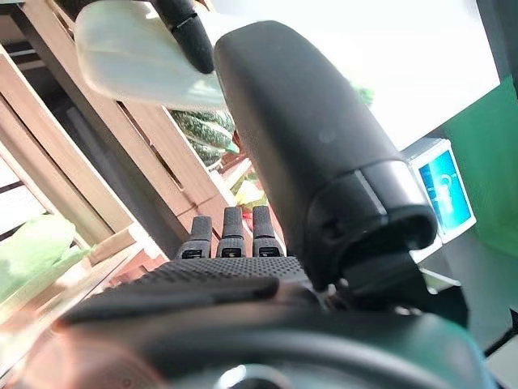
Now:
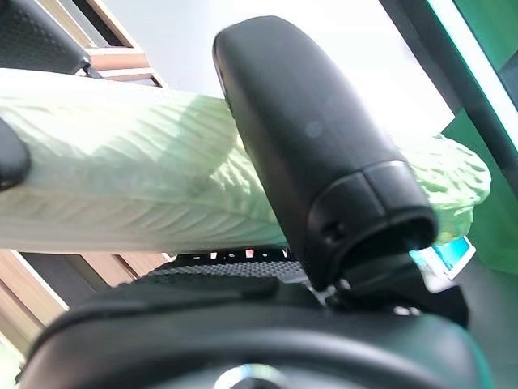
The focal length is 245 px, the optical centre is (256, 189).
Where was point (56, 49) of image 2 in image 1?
out of view
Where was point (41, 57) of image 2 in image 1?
out of view
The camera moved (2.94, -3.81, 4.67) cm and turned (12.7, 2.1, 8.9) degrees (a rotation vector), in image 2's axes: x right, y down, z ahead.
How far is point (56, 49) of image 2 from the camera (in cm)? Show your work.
In image 1: out of view, so can't triangulate
Depth by eye ≈ 15.3 cm
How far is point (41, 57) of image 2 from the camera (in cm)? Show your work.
In image 1: out of view, so can't triangulate
Depth by eye ≈ 15.1 cm
